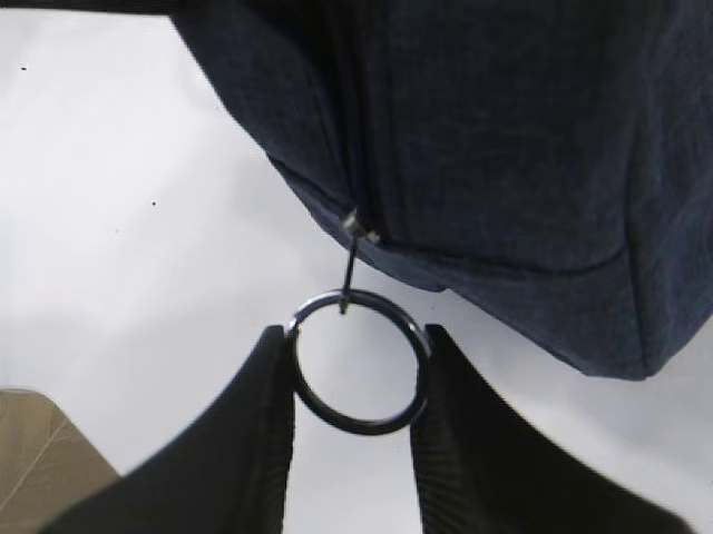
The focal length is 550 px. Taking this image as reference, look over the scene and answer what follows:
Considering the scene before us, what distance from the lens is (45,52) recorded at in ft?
1.300

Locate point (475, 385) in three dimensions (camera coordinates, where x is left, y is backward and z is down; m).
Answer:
(-0.019, -0.091, 0.023)

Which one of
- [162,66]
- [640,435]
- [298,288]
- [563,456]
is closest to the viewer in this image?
[563,456]

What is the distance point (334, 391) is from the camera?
0.747 ft

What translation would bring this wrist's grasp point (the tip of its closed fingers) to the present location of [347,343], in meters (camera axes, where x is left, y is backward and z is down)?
(0.004, -0.112, 0.016)

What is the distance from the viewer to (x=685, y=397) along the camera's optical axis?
183 millimetres

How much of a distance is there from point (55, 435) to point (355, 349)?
6.17 inches

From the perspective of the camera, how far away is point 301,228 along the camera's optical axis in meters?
0.263

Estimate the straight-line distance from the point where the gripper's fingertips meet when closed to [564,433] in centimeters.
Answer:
10.8

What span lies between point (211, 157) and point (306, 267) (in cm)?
9.5

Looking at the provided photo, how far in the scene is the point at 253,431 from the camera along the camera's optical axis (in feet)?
0.254

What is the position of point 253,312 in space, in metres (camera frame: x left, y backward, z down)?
(0.050, -0.256, 0.030)

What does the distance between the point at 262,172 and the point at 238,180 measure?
0.046 feet

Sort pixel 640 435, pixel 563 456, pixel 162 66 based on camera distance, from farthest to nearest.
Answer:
pixel 162 66 > pixel 640 435 > pixel 563 456

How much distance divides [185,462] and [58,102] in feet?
1.211

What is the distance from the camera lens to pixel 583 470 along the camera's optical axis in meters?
0.068

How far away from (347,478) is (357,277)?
0.082m

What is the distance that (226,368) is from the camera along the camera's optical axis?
0.250 meters

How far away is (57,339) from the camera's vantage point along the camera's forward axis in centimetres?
29.4

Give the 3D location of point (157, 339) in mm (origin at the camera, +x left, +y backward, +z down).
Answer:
(99, -270, 46)

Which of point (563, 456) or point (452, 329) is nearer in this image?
point (563, 456)

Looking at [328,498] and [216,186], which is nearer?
[328,498]

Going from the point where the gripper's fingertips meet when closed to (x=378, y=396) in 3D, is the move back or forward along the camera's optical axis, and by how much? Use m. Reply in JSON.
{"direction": "forward", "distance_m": 0.099}

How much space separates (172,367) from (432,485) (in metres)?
0.196

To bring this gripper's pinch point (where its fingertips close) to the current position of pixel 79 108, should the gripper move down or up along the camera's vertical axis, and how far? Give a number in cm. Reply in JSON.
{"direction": "up", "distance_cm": 11.6}

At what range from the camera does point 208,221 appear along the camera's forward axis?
0.286 meters

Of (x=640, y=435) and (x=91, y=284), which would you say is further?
(x=91, y=284)
